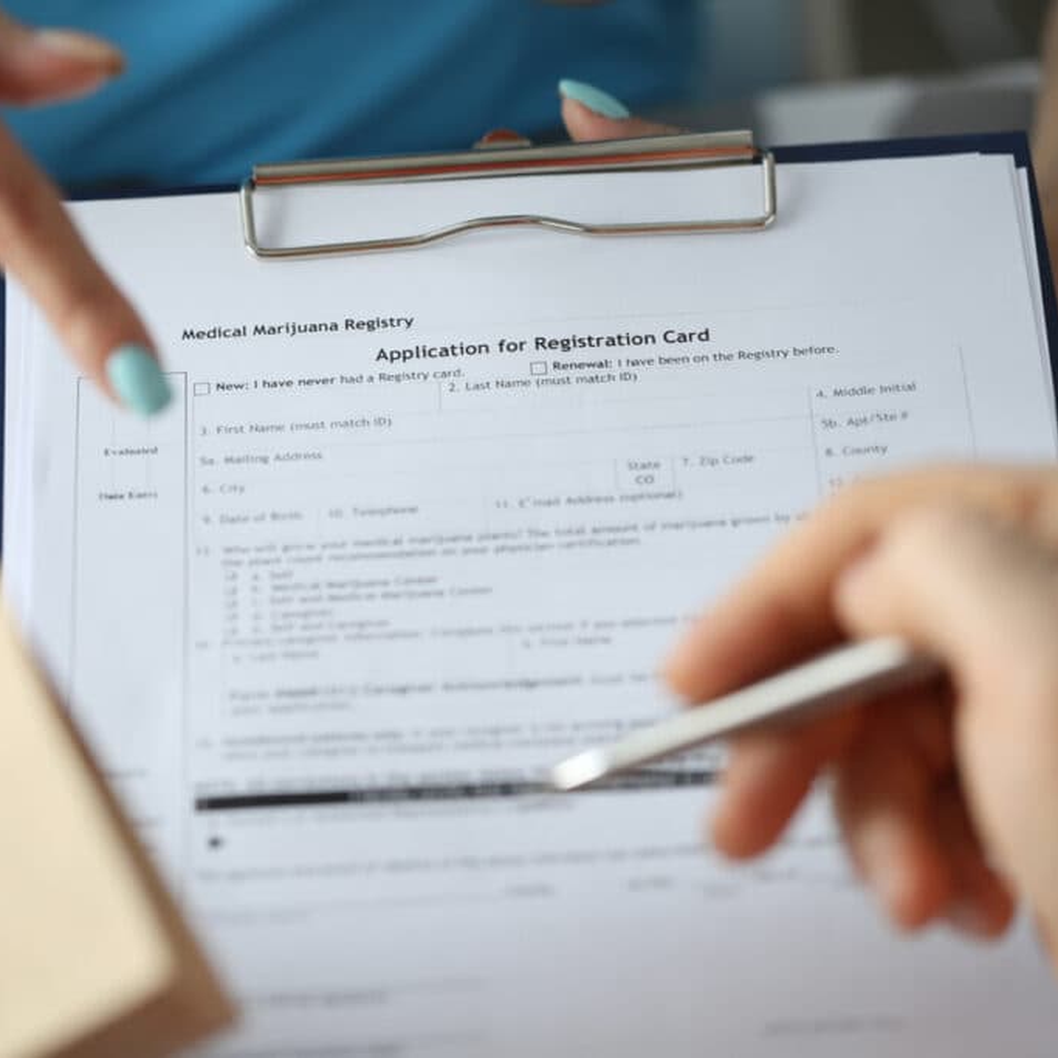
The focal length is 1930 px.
At its longest, the metal clip on clipboard at (521, 166) measures roughly 0.117 meters.
